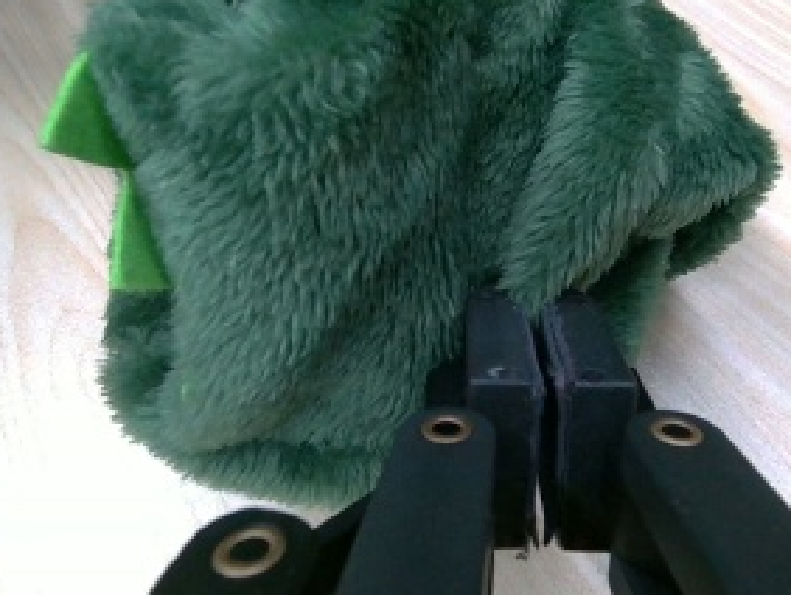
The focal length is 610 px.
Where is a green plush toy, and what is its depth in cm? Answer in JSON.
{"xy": [402, 124], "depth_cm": 8.0}
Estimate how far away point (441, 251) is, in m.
0.087
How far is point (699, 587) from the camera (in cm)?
5.1
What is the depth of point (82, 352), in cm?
14.6
